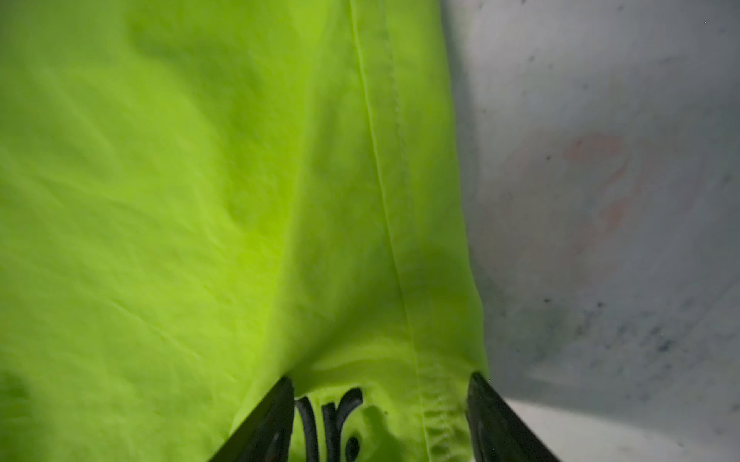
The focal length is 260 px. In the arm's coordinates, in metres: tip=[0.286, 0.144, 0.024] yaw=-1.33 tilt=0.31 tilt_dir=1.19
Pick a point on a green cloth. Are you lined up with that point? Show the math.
Green cloth: at (232, 230)
Where the gripper would land: (374, 384)
Error right in the picture ≈ -0.053 m
Error up in the picture ≈ 0.051 m
Picture right, in the arm's axes = (cos(yaw), sin(yaw)) = (cos(-1.33), sin(-1.33)) = (0.238, -0.971)
Picture up, in the arm's axes = (-sin(yaw), cos(yaw)) = (0.971, 0.238)
Move = error right × picture right + error up × picture up = -0.053 × (0.238, -0.971) + 0.051 × (0.971, 0.238) = (0.037, 0.064) m
New position = tip + move = (0.286, 0.144) + (0.037, 0.064) = (0.323, 0.208) m
Length of the move = √(0.037² + 0.064²) = 0.074 m
Lined up (within 0.02 m)? 0.074 ≥ 0.02, so no
